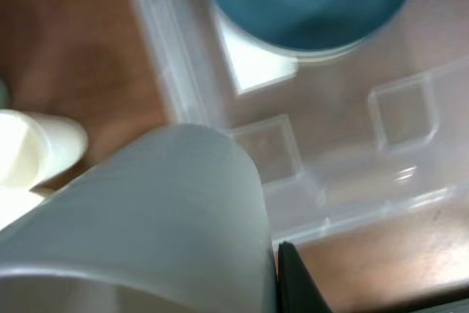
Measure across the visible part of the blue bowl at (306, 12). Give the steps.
Real size ≈ 15.9 cm
Edge pixels: (224, 13), (396, 13)
Size in the image = 396 - 224 = 172 px
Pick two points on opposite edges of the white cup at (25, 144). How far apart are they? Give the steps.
Real size ≈ 7.4 cm
Edge pixels: (23, 113), (29, 188)
Size in the image = √((29 - 23)² + (188 - 113)²) = 75 px
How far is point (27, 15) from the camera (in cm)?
35.2
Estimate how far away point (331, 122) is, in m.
0.374
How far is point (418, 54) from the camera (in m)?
0.366
